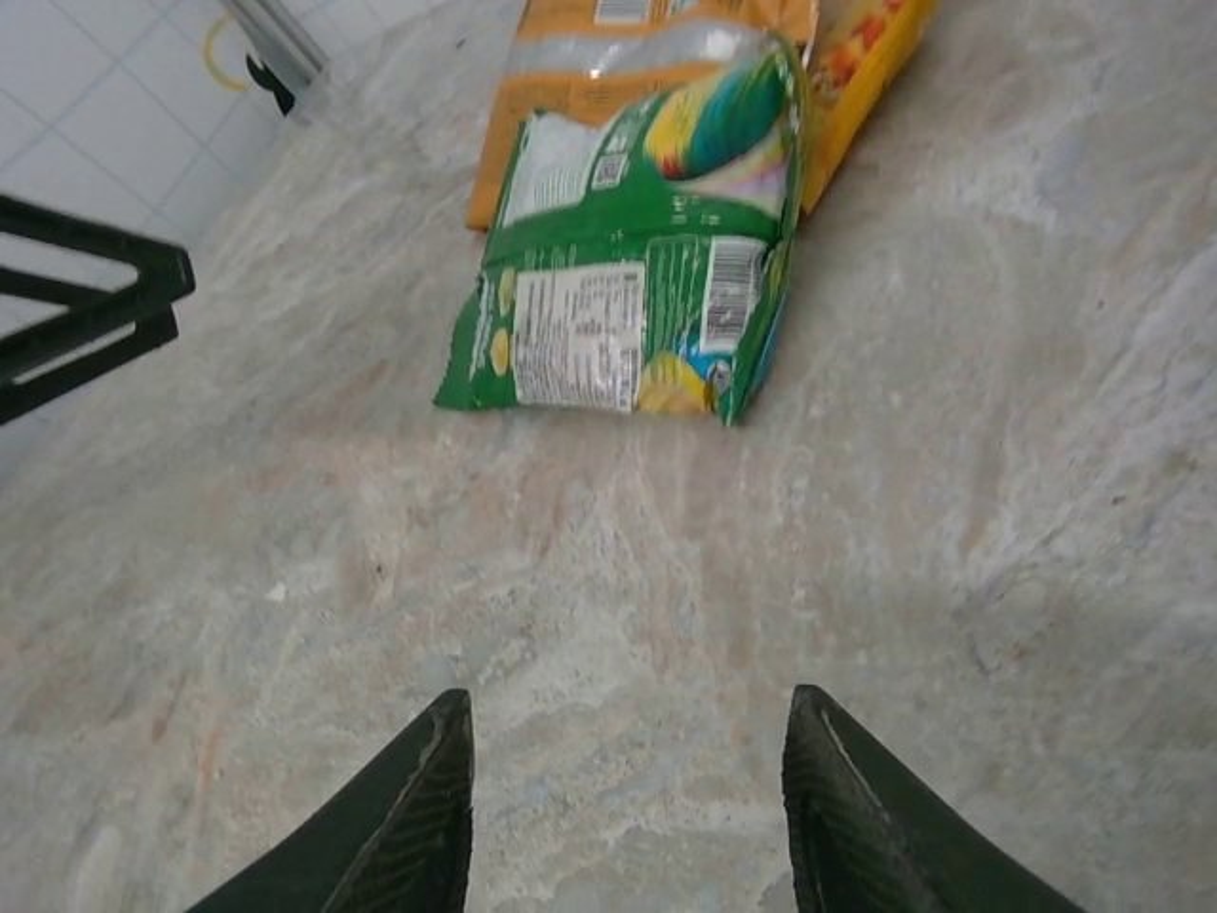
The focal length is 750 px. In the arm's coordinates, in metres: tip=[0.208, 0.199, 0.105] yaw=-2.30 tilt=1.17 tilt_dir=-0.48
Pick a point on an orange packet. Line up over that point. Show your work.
Orange packet: at (609, 38)
Going straight down, the gripper lands at: (848, 848)
Error right in the image ≈ -0.031 m
Error up in the image ≈ 0.306 m
Image right, in the arm's axes = (cos(yaw), sin(yaw)) = (cos(-2.30), sin(-2.30)) = (-0.666, -0.746)
Image up, in the arm's axes = (-sin(yaw), cos(yaw)) = (0.746, -0.666)
Move = error right × image right + error up × image up = -0.031 × (-0.666, -0.746) + 0.306 × (0.746, -0.666) = (0.249, -0.181) m
Target = tip + move = (0.208, 0.199) + (0.249, -0.181) = (0.457, 0.018) m
Length of the move = √(0.249² + (-0.181)²) = 0.308 m
Lined up before moving (within 0.02 m)? 0.308 ≥ 0.02, so no
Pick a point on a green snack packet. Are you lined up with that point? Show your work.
Green snack packet: at (636, 286)
Going straight down, the gripper lands at: (848, 848)
Error right in the image ≈ -0.030 m
Error up in the image ≈ 0.165 m
Image right, in the arm's axes = (cos(yaw), sin(yaw)) = (cos(-2.30), sin(-2.30)) = (-0.666, -0.746)
Image up, in the arm's axes = (-sin(yaw), cos(yaw)) = (0.746, -0.666)
Move = error right × image right + error up × image up = -0.030 × (-0.666, -0.746) + 0.165 × (0.746, -0.666) = (0.143, -0.088) m
Target = tip + move = (0.208, 0.199) + (0.143, -0.088) = (0.351, 0.111) m
Length of the move = √(0.143² + (-0.088)²) = 0.168 m
Lined up (within 0.02 m)? 0.168 ≥ 0.02, so no
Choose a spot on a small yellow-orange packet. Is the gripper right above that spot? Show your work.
Small yellow-orange packet: at (864, 67)
Going straight down, the gripper lands at: (848, 848)
Error right in the image ≈ 0.057 m
Error up in the image ≈ 0.235 m
Image right, in the arm's axes = (cos(yaw), sin(yaw)) = (cos(-2.30), sin(-2.30)) = (-0.666, -0.746)
Image up, in the arm's axes = (-sin(yaw), cos(yaw)) = (0.746, -0.666)
Move = error right × image right + error up × image up = 0.057 × (-0.666, -0.746) + 0.235 × (0.746, -0.666) = (0.137, -0.199) m
Target = tip + move = (0.208, 0.199) + (0.137, -0.199) = (0.345, 0.000) m
Length of the move = √(0.137² + (-0.199)²) = 0.242 m
Lined up (within 0.02 m)? 0.242 ≥ 0.02, so no
